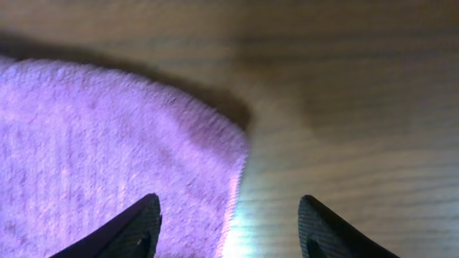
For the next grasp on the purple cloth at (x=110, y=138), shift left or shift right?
left

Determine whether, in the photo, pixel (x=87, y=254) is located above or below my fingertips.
below

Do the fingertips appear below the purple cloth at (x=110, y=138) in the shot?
yes

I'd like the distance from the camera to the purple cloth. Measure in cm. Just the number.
12.8

